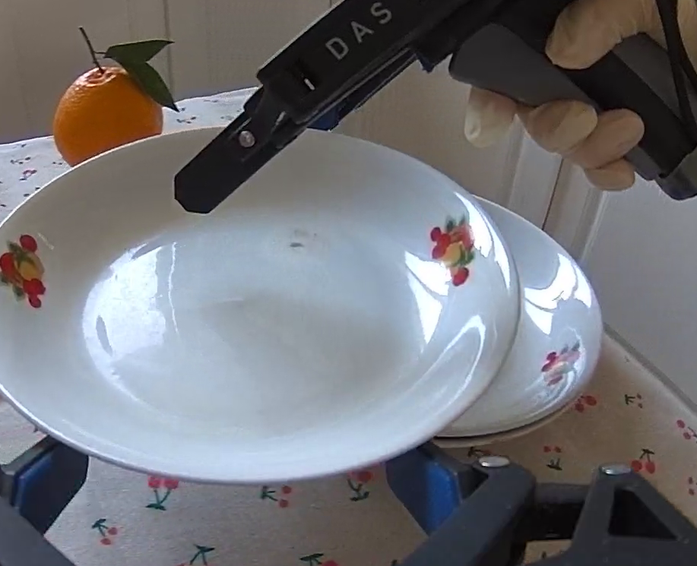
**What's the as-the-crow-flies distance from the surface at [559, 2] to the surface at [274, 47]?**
approximately 106.7 cm

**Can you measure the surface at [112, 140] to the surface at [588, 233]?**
approximately 71.7 cm

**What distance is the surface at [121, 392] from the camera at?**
approximately 15.3 cm

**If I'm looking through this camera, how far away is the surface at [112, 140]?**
approximately 35.6 cm

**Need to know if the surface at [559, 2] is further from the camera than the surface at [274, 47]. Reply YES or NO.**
NO

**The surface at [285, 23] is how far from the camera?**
approximately 111.8 cm

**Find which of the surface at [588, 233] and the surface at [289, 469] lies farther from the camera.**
the surface at [588, 233]

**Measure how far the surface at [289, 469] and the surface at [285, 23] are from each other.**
approximately 117.1 cm

